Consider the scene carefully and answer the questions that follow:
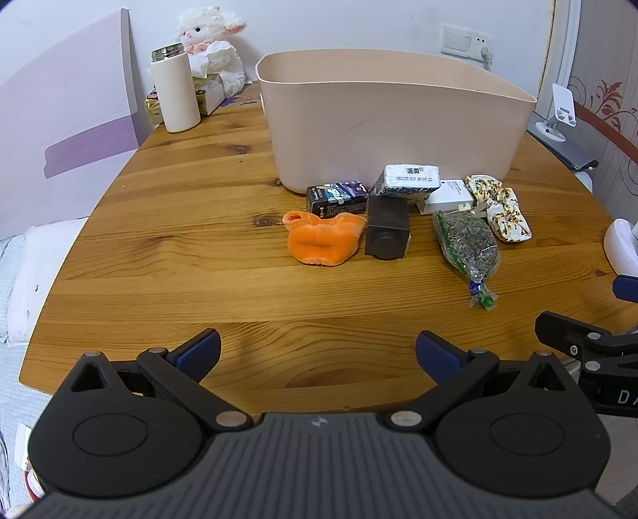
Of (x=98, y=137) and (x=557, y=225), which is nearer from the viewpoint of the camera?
(x=557, y=225)

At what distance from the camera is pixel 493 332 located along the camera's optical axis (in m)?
0.18

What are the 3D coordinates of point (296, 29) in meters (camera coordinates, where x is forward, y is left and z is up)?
(0.542, 0.057, 0.537)

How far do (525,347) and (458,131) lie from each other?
0.629ft

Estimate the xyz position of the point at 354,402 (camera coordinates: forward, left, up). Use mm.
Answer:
(158, -20, -83)

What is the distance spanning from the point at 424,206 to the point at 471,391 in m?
0.22

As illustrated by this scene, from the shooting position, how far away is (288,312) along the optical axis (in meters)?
0.20

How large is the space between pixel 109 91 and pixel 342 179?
655 mm

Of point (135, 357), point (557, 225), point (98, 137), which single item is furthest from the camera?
point (98, 137)

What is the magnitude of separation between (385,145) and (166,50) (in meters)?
0.38

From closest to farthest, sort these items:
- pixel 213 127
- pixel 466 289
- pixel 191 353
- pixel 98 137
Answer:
pixel 191 353, pixel 466 289, pixel 213 127, pixel 98 137

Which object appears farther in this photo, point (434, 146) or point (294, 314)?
point (434, 146)

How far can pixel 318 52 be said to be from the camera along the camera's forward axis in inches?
12.86

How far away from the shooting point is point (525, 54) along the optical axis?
56.2 centimetres

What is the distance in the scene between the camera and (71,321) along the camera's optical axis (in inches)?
7.48

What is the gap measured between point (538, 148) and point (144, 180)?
63.6cm

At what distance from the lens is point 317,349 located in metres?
0.18

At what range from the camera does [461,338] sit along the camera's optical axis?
18.3 centimetres

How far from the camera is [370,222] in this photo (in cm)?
21.6

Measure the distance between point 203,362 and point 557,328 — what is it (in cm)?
17.9

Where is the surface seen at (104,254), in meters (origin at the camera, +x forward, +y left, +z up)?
(0.244, 0.219, 0.004)

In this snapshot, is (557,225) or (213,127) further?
(213,127)

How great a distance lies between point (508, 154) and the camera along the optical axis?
261mm
